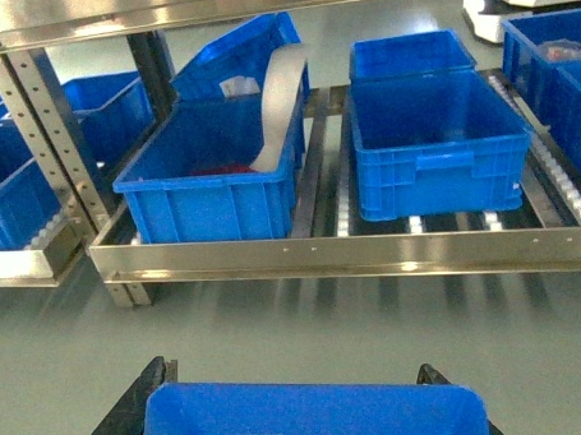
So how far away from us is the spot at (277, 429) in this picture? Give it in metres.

0.061m

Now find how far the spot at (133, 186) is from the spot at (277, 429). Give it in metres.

1.016m

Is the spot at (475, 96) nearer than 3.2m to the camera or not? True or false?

True

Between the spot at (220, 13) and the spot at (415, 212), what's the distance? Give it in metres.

0.567m

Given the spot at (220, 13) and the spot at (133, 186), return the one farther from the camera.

The spot at (133, 186)

